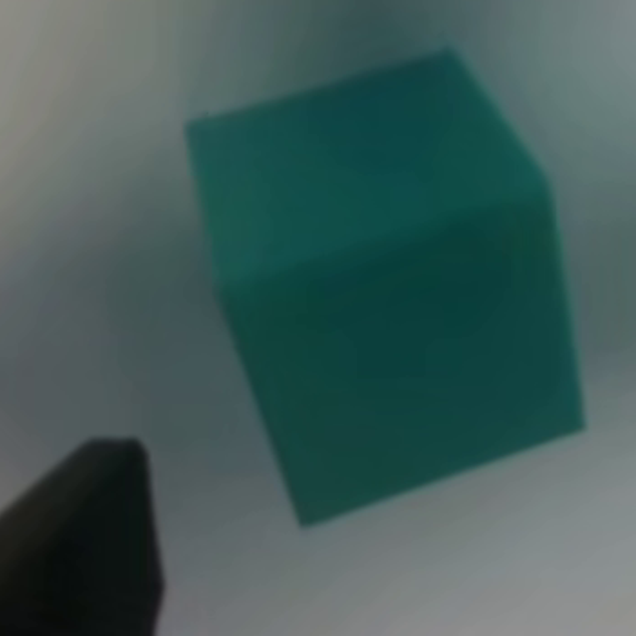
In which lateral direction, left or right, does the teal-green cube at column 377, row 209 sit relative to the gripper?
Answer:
Left.
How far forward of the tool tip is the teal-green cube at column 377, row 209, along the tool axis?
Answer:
It's 1.2 in.
